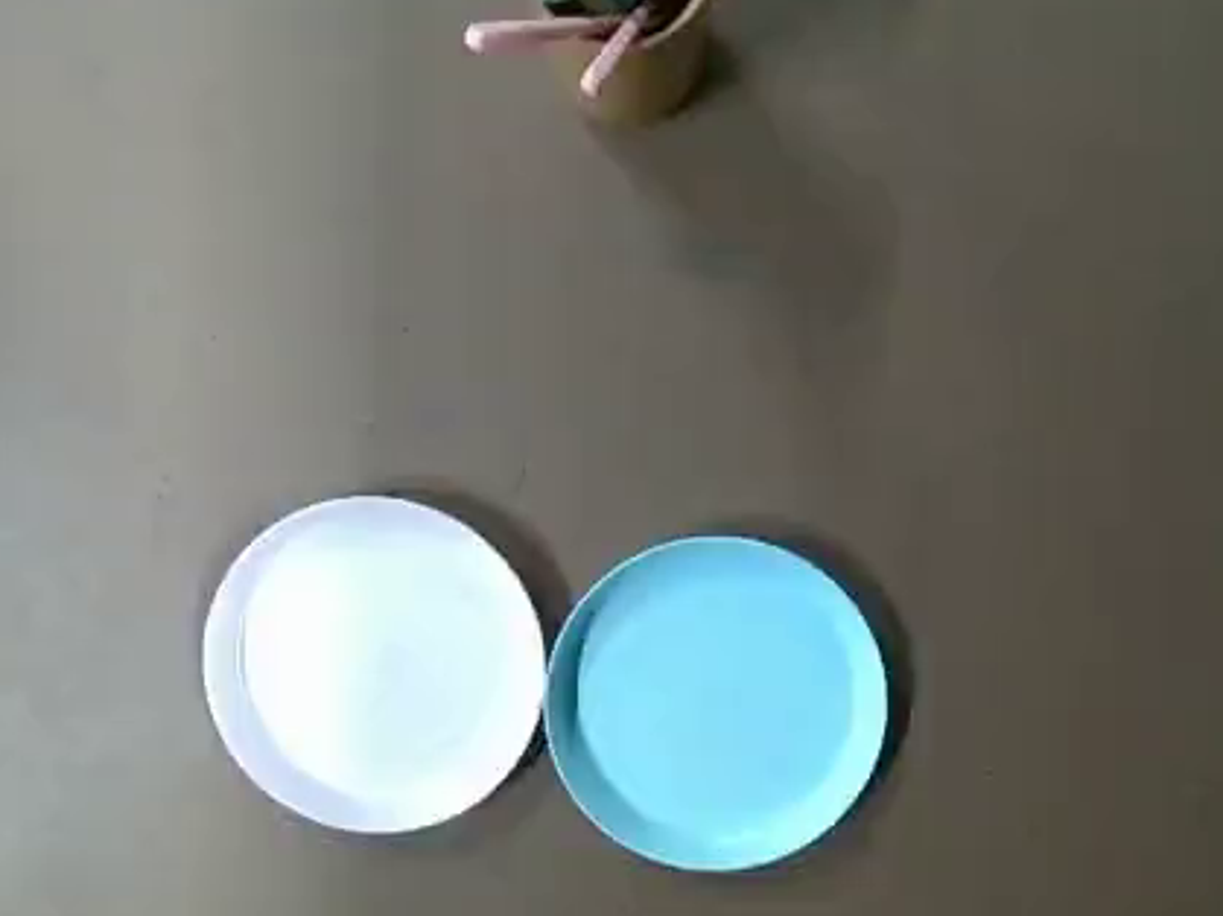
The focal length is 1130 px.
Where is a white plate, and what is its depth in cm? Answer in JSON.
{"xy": [372, 657], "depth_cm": 61.7}
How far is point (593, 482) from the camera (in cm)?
60.8
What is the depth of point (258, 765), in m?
0.62
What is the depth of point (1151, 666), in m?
0.62
